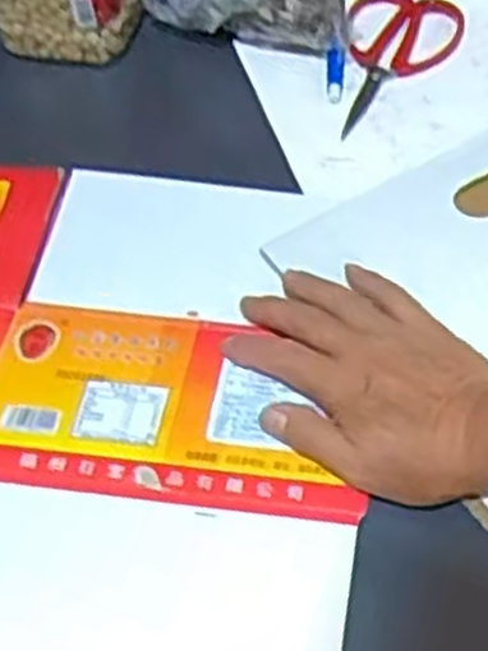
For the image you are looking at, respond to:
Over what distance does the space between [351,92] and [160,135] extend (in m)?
0.158

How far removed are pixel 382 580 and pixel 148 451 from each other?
0.445 ft

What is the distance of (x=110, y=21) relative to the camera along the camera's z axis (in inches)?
27.82

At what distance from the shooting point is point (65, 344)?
0.556 m

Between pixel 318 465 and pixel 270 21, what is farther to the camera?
pixel 270 21

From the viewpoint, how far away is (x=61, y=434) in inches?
20.52

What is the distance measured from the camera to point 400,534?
0.480 m

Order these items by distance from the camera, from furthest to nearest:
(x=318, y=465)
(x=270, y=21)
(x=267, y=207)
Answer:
(x=270, y=21), (x=267, y=207), (x=318, y=465)

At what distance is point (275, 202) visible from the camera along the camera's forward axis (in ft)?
2.039

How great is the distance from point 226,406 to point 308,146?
21.3 centimetres

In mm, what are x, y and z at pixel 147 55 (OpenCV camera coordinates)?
(-70, -198, 748)

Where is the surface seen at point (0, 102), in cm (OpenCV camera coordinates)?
(-18.4, -16.9, 78.2)

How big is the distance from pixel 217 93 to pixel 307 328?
0.277 metres

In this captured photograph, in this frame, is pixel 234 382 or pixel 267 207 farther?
pixel 267 207

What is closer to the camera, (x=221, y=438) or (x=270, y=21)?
(x=221, y=438)

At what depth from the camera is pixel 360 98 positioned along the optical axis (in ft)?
2.221

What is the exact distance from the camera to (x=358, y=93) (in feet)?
2.234

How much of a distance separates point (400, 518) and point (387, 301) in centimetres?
11.8

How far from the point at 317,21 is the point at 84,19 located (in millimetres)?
157

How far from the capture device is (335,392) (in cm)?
50.1

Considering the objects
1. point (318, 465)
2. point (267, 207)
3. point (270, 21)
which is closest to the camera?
point (318, 465)

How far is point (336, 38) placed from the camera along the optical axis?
683 mm

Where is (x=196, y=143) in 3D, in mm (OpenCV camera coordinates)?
(-35, -135, 753)
